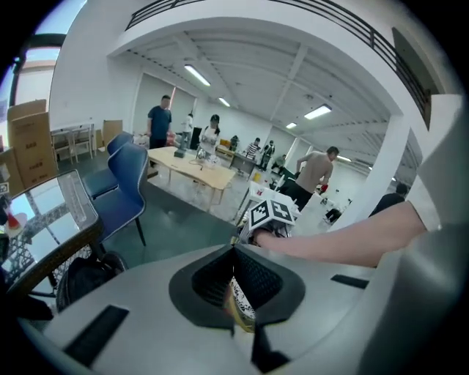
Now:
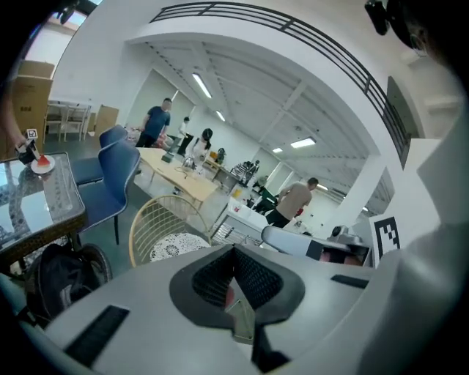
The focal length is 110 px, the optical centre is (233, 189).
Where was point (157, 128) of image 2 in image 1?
[163, 128]
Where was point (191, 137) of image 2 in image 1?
[200, 129]
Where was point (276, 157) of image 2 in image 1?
[291, 134]
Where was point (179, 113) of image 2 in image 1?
[181, 109]
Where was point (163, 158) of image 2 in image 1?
[176, 154]
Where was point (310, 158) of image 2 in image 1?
[327, 128]
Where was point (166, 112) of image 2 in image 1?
[166, 109]
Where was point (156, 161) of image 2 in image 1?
[169, 158]
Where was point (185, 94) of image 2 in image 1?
[183, 89]
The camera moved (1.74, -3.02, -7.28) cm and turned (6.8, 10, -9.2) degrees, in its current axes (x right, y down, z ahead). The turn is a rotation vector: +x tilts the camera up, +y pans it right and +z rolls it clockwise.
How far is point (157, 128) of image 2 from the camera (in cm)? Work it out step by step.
Same point in image 1: (163, 128)
Lens distortion: too large to triangulate
Estimated depth ≈ 208.4 cm
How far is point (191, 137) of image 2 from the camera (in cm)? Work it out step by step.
Same point in image 1: (200, 129)
Lens distortion: too large to triangulate
Estimated depth ≈ 451.5 cm
